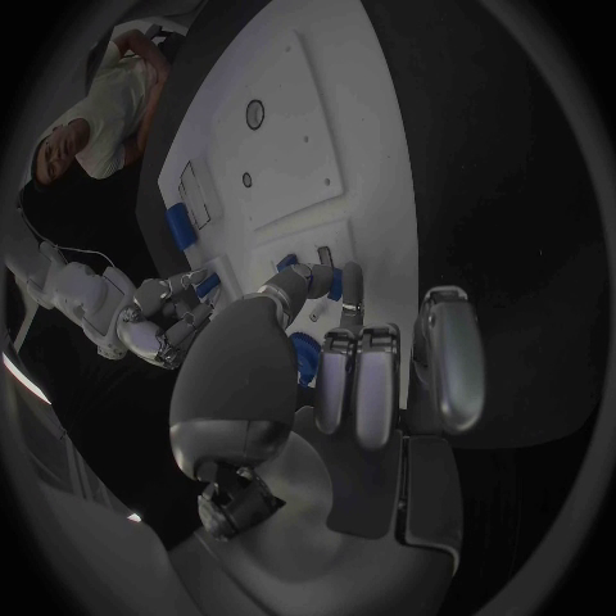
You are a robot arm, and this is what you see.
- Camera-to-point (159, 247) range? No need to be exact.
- approx. 0.37 meters
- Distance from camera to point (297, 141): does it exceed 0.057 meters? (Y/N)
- Y
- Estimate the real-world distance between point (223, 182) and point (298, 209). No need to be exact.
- approx. 0.10 meters
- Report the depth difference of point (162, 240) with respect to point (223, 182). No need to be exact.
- approx. 0.18 meters
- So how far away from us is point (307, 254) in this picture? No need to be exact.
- approx. 0.15 meters
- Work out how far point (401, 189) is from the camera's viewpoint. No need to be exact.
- approx. 0.10 meters
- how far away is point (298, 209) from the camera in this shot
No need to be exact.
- approx. 0.13 meters
